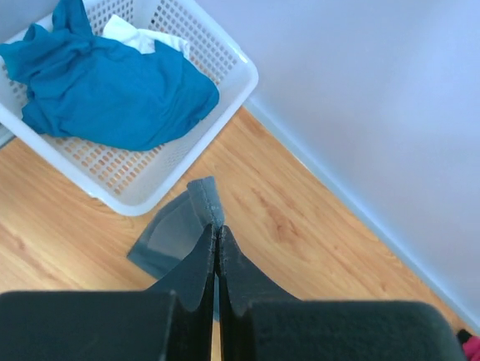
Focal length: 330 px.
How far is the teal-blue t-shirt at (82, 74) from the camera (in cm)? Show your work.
Real size ≈ 29.6 cm
Edges: (6, 43), (198, 122)
Size in pixels = √((198 − 6)² + (122 − 43)²) = 208 px
Depth = focal length × real size ÷ size in pixels = 330 × 29.6 ÷ 208 = 47.0 cm
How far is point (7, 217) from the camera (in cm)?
43.5
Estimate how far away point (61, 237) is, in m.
0.458
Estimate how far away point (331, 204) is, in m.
0.695
